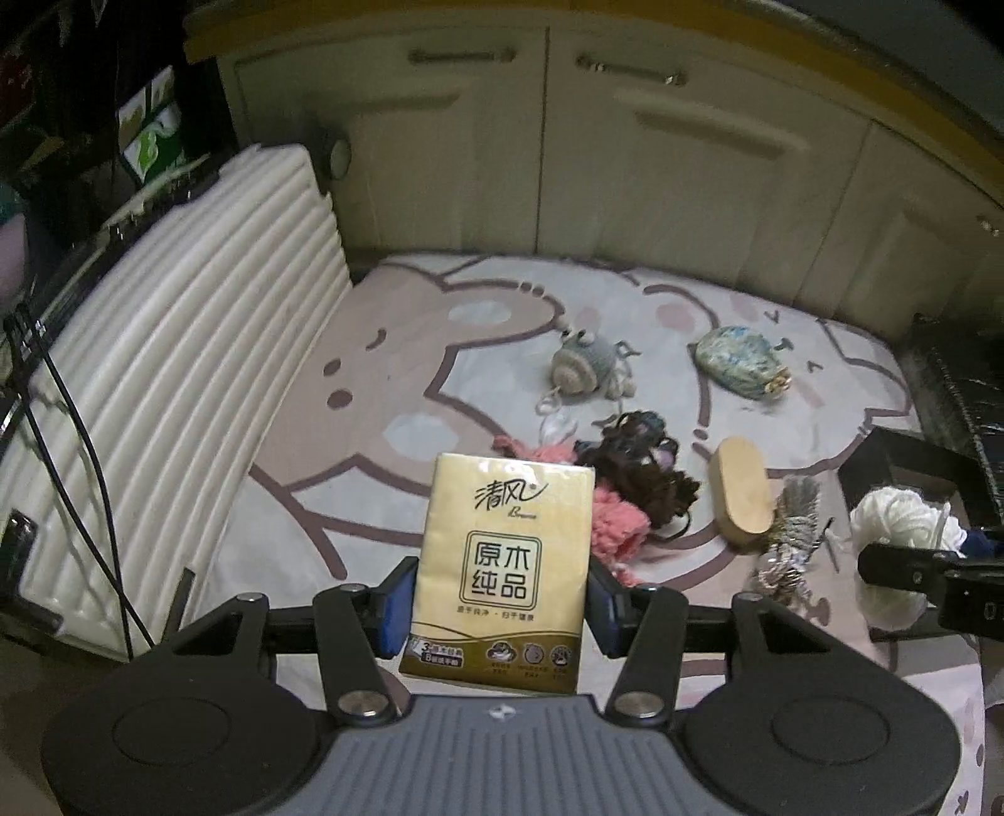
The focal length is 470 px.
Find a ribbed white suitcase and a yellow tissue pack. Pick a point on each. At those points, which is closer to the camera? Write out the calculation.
Ribbed white suitcase: at (179, 358), depth ≈ 27.3 cm
Yellow tissue pack: at (500, 593), depth ≈ 12.9 cm
Compare the depths: 12.9 < 27.3
Closer: yellow tissue pack
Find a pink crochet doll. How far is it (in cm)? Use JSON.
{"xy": [622, 525], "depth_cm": 29.3}
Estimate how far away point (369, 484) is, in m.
0.366
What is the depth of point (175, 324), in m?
0.260
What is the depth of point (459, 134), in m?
0.412
